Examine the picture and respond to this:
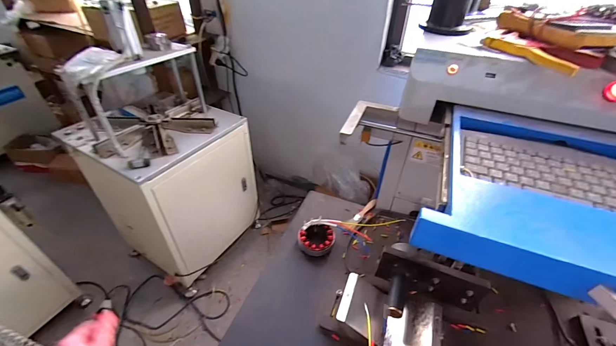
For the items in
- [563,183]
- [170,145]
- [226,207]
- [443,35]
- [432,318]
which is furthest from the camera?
[226,207]

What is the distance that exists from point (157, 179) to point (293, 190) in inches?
40.85

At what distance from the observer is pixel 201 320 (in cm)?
135.1

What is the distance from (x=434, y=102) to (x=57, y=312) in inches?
69.34

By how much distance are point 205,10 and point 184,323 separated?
5.126 ft

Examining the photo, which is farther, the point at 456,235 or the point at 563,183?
the point at 563,183

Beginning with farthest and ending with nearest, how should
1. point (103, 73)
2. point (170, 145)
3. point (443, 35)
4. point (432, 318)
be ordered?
point (170, 145) → point (103, 73) → point (443, 35) → point (432, 318)

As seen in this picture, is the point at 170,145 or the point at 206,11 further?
the point at 206,11

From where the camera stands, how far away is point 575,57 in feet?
1.536

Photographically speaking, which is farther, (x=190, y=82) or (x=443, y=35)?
(x=190, y=82)

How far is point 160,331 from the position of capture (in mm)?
1299

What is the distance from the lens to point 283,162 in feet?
7.023

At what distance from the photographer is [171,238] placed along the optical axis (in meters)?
1.195

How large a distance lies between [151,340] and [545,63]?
164.6cm

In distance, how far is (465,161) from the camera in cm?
41.9

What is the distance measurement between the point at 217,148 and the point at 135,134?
0.336 m

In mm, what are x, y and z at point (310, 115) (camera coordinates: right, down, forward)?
(18, -399, 1958)

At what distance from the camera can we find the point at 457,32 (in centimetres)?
60.4

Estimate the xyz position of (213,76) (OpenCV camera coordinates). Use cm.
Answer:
(-57.6, -59.1, 172.4)

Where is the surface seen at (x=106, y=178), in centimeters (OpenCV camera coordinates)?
(-90.8, 2.6, 127.2)

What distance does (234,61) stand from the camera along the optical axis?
1646 millimetres

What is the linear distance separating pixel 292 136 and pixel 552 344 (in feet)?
5.640

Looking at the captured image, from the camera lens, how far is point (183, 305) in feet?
4.575
